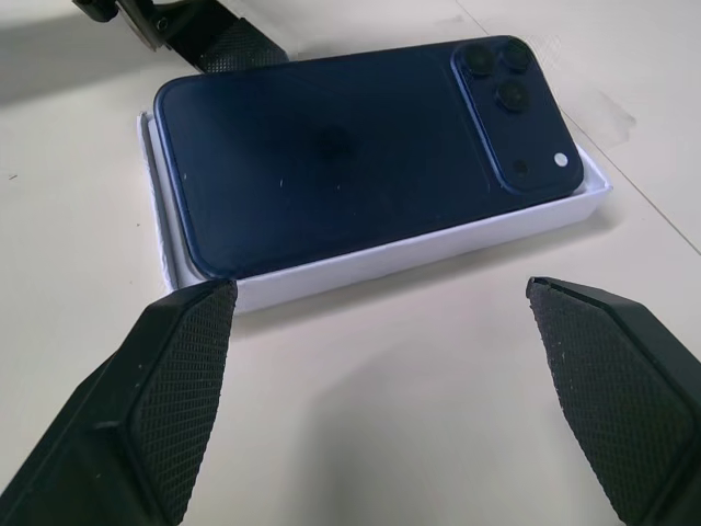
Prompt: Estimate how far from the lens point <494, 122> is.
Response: Roughly 18.2 centimeters.

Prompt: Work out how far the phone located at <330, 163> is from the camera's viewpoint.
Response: Roughly 16.4 centimeters.

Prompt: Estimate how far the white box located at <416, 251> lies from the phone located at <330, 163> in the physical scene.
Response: Roughly 4.7 centimeters.

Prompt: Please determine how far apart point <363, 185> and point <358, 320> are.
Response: Roughly 5.1 centimeters.

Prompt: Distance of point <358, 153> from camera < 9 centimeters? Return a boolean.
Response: False

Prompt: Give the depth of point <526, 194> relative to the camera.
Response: Roughly 17.5 centimeters.

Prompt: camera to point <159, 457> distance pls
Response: Roughly 6.2 centimeters.

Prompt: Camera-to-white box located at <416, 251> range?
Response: Roughly 16.7 centimeters.

